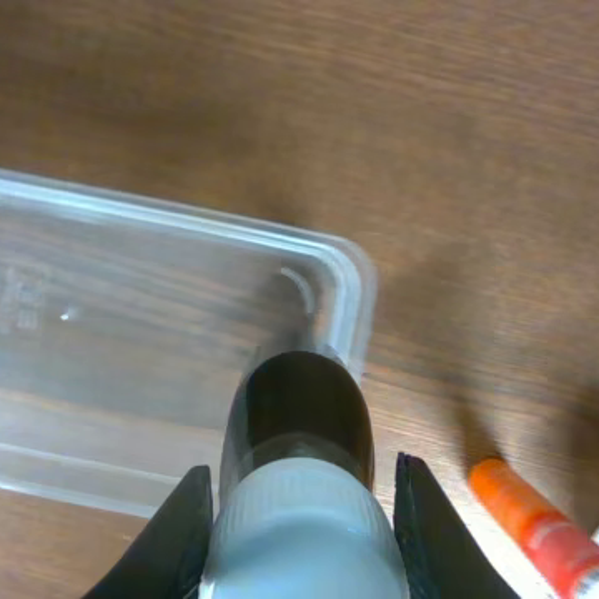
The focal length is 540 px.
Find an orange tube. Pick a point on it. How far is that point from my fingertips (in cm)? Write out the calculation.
Where the fingertips would meet: at (275, 496), depth ≈ 9.5 cm
Orange tube: at (571, 559), depth ≈ 22.0 cm
Forward = object depth - fingertip depth = 22.0 - 9.5 = 12.5 cm
Right of the fingertips ≈ 12.1 cm
Down from the fingertips ≈ 7.3 cm
Straight-line distance = √(forward² + right² + down²) = √(12.5² + 12.1² + 7.3²) = 18.9 cm
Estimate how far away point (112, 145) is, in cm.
32.5
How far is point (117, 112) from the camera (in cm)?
32.4
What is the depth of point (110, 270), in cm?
32.7
